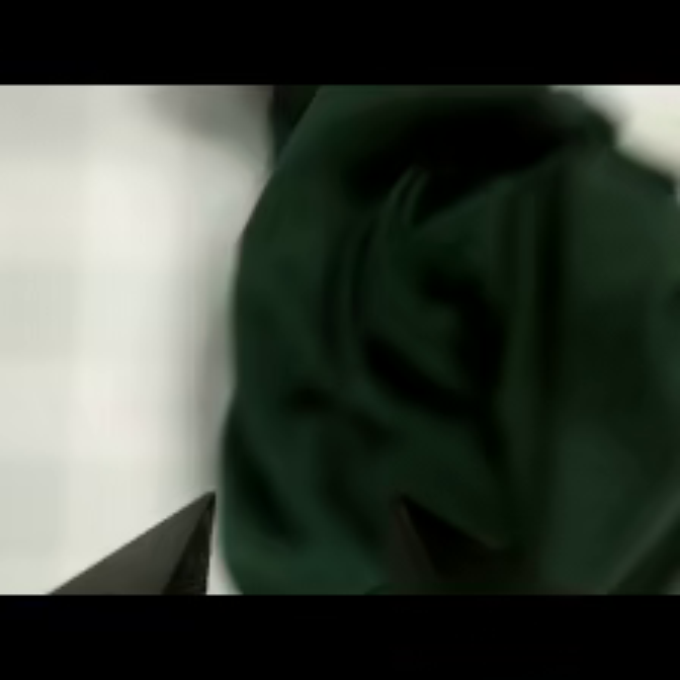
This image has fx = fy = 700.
I'd like the distance from the camera to the surface at <86, 311>. (Unit: millimetres) Reply in plain English.
The camera depth at the surface at <86, 311> is 305 millimeters.
Give me the depth of the surface at <192, 122>. (Unit: millimetres) Reply in plain English.
The range from the camera to the surface at <192, 122> is 314 millimeters.
Length of the straight line joining the surface at <223, 274> and the surface at <31, 332> (millimetres)? Reply in plain English.
A string stretched from the surface at <223, 274> to the surface at <31, 332> would measure 87 millimeters.
What's the depth to the surface at <144, 326> (millimetres)? Reply in plain English.
The camera sees the surface at <144, 326> at a depth of 310 millimeters.
